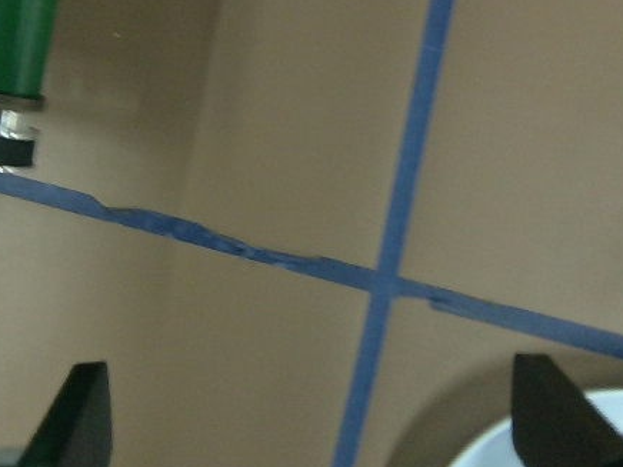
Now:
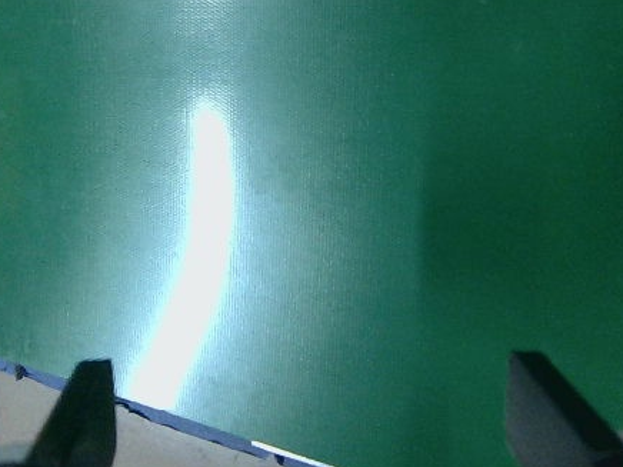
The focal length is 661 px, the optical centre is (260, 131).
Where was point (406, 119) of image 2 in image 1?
out of view
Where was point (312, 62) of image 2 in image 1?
out of view
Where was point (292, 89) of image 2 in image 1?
out of view
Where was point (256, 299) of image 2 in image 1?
out of view
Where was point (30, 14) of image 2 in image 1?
out of view
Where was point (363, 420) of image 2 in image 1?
out of view
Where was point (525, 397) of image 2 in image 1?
on the gripper
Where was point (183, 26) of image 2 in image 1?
out of view
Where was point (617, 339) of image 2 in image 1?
out of view
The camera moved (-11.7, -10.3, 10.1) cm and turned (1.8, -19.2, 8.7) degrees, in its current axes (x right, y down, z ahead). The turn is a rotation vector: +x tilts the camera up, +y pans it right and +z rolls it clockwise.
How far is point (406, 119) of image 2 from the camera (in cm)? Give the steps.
Match in image 1: out of view, so can't triangulate
Estimated depth: about 17.8 cm
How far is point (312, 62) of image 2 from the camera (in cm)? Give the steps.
Match in image 1: out of view, so can't triangulate
Estimated depth: about 19.0 cm
